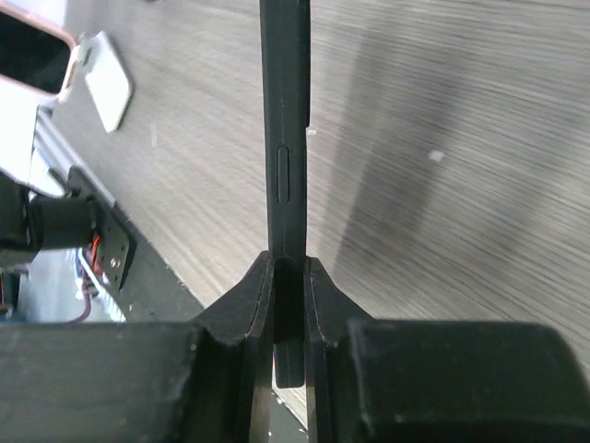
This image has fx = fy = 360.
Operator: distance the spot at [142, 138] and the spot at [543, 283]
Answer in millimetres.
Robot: 357mm
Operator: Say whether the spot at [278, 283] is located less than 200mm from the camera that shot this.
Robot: Yes
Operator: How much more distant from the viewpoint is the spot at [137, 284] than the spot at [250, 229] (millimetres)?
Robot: 117mm
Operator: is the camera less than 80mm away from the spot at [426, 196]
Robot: No
